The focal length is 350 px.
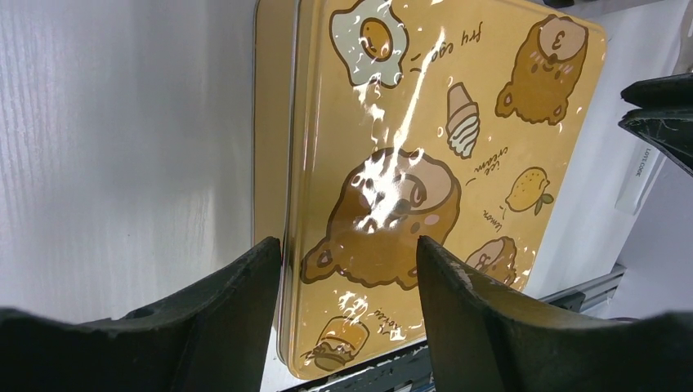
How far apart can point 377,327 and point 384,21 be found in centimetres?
14.5

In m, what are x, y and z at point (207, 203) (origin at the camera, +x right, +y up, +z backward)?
(-0.070, -0.003, -0.170)

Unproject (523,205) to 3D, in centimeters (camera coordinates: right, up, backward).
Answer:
(10.4, -0.5, -21.4)

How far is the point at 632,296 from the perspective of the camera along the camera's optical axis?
0.690 meters

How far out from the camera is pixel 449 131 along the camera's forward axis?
15.9 centimetres

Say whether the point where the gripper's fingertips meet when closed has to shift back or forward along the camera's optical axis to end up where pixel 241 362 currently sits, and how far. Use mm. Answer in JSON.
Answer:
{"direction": "back", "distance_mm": 55}

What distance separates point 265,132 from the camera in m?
0.153

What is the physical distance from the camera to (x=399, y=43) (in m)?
0.127

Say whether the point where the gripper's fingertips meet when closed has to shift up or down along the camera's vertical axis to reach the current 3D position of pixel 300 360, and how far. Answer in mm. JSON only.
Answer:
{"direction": "down", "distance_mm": 57}

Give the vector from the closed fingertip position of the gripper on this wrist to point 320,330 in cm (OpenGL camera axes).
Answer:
(-1.3, -4.3, -1.4)

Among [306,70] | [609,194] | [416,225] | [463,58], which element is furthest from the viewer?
[609,194]

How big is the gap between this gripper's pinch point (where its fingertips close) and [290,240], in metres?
0.024

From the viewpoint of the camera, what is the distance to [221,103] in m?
0.157

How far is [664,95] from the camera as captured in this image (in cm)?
21.2

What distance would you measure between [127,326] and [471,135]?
154 millimetres

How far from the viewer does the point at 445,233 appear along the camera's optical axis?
18.8 cm

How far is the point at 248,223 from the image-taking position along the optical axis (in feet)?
0.613

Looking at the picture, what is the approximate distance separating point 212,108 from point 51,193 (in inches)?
2.73

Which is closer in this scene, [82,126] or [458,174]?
[82,126]

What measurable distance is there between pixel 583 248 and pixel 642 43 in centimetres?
27.5

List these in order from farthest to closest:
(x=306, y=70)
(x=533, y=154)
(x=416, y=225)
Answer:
1. (x=533, y=154)
2. (x=416, y=225)
3. (x=306, y=70)

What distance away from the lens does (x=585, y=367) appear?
0.047 metres

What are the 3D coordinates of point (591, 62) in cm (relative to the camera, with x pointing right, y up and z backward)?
(13.1, 7.4, -19.2)

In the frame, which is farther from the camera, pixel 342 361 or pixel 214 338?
pixel 342 361

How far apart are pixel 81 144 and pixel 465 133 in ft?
0.524

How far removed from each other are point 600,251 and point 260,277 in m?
0.617

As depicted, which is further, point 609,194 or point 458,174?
point 609,194
